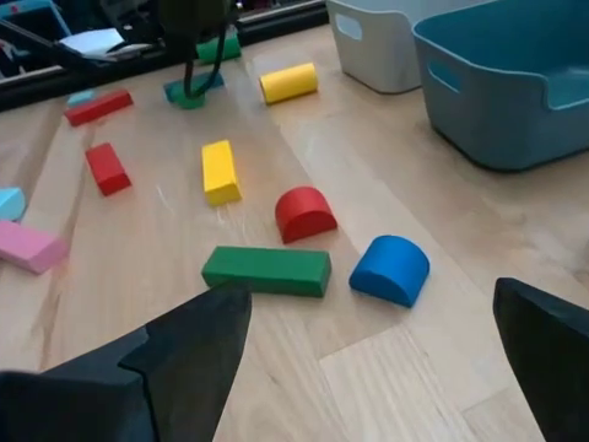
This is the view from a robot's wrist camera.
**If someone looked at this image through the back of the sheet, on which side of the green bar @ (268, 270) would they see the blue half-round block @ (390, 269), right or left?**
Left

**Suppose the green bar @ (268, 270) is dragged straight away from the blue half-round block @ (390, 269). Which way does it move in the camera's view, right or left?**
Left

